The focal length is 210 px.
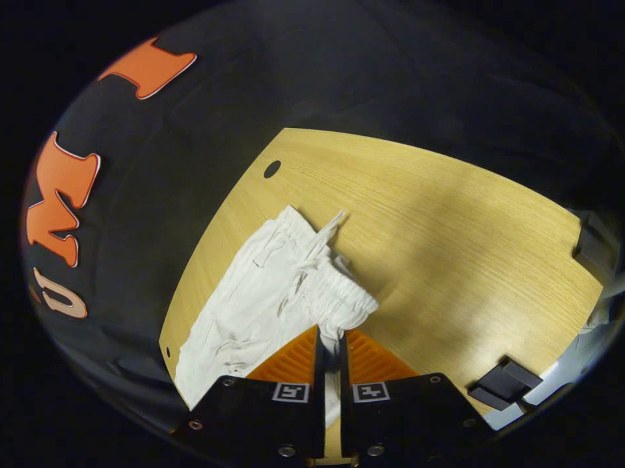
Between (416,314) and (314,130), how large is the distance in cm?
47.5

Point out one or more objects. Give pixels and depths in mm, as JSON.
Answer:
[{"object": "gathered elastic waistband", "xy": [335, 296], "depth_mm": 157}, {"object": "light wooden tabletop", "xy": [430, 214], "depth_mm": 211}]

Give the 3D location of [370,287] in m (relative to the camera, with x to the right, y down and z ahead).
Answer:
(0.065, 0.069, 0.221)

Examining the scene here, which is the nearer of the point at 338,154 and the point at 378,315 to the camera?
the point at 378,315

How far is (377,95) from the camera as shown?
468 mm

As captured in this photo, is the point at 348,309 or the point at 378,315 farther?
the point at 378,315

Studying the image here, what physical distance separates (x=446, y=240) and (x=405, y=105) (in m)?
0.54

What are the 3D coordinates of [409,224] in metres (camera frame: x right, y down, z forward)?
(0.112, -0.013, 0.222)

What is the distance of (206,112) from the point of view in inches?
14.57

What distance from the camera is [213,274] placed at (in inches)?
17.47

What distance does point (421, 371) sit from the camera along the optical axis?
14.4cm

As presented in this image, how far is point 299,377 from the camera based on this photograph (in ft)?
0.25

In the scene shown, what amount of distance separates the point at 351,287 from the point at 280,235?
196mm

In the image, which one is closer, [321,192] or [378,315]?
[378,315]

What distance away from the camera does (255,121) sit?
47.5 centimetres

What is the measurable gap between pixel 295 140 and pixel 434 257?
443mm

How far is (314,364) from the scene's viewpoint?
89 mm

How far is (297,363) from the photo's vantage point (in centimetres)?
9.0
